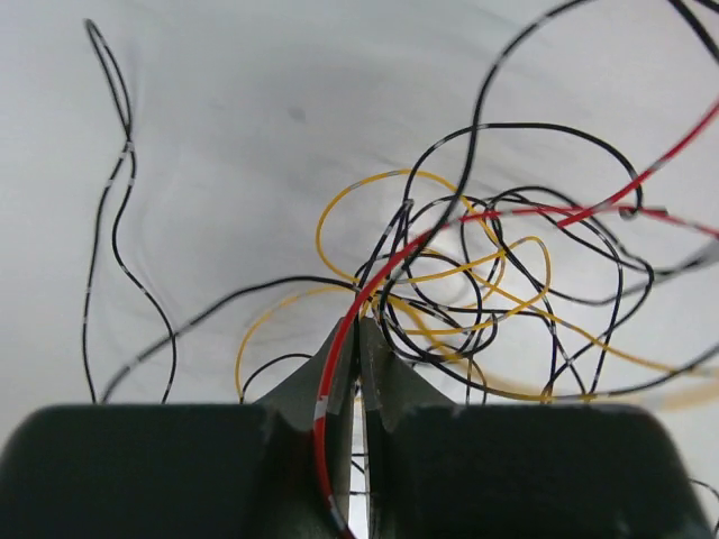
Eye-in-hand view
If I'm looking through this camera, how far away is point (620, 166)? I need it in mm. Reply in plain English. Around 186 mm.
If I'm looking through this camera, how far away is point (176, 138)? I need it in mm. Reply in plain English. Around 183 mm.
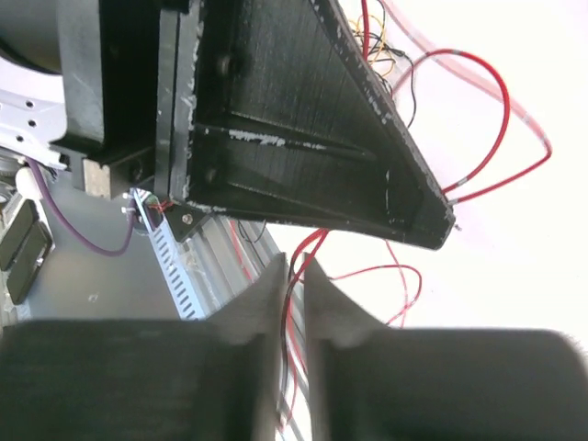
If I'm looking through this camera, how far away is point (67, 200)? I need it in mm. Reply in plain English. Around 658 mm.
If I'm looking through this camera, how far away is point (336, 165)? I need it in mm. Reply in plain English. Around 100 mm.
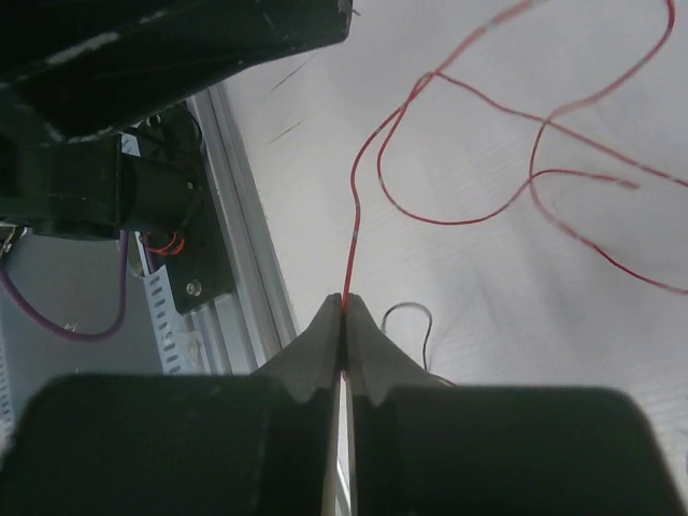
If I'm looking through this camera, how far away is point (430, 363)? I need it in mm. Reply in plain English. Around 256 mm.
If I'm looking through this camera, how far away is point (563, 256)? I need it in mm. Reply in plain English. Around 220 mm.
